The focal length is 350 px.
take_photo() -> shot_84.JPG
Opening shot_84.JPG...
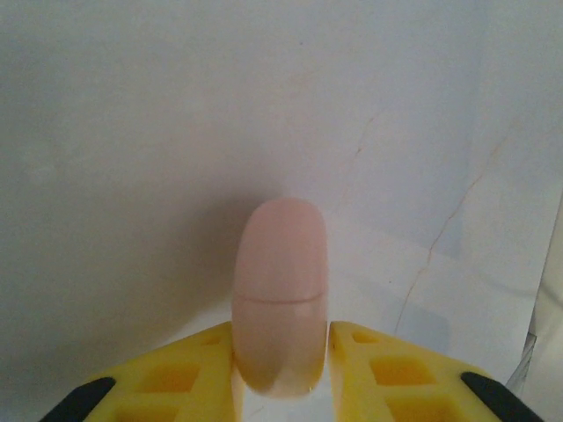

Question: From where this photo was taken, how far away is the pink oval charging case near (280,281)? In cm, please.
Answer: 6.4 centimeters

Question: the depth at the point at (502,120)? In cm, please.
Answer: 20.6 centimeters

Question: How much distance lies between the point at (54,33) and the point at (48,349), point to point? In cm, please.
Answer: 6.4 centimeters

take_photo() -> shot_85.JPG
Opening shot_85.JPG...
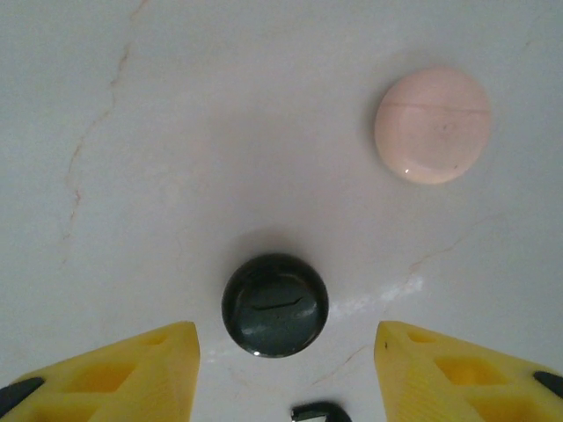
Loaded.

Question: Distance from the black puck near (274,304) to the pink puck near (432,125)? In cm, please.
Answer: 10.0 centimeters

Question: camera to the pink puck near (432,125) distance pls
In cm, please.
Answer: 14.1 centimeters

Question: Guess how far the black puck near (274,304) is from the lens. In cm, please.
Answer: 15.0 centimeters

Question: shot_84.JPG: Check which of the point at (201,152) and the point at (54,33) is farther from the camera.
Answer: the point at (201,152)

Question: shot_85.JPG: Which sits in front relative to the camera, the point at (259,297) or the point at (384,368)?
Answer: the point at (384,368)

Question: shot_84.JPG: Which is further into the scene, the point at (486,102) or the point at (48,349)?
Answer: the point at (486,102)

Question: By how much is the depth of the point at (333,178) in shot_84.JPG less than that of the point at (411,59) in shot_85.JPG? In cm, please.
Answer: 3.4 centimeters

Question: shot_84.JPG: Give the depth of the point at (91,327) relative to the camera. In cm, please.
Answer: 7.9 centimeters

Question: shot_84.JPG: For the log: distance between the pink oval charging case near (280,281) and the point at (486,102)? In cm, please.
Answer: 17.9 centimeters

